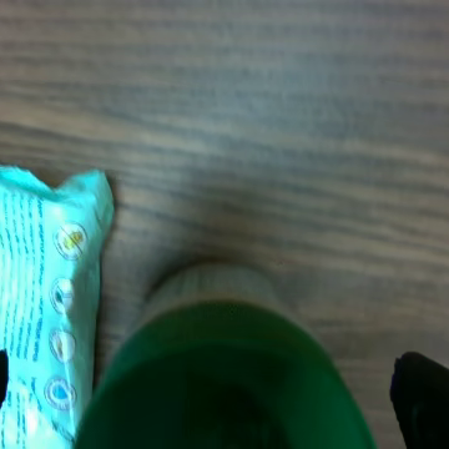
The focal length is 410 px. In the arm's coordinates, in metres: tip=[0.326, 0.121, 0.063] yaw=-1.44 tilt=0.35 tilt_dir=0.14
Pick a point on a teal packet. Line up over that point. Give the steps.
Teal packet: at (6, 235)
Spot straight below the gripper: (200, 371)
Error right in the picture ≈ -0.067 m
Error up in the picture ≈ 0.027 m
Picture right, in the arm's axes = (cos(yaw), sin(yaw)) = (cos(-1.44), sin(-1.44)) = (0.130, -0.991)
Picture up, in the arm's axes = (-sin(yaw), cos(yaw)) = (0.991, 0.130)
Move = error right × picture right + error up × picture up = -0.067 × (0.130, -0.991) + 0.027 × (0.991, 0.130) = (0.018, 0.070) m
Goal = tip + move = (0.326, 0.121) + (0.018, 0.070) = (0.344, 0.191) m
Length of the move = √(0.018² + 0.070²) = 0.072 m
Lined up before the move (within 0.02 m)? 0.072 ≥ 0.02, so no
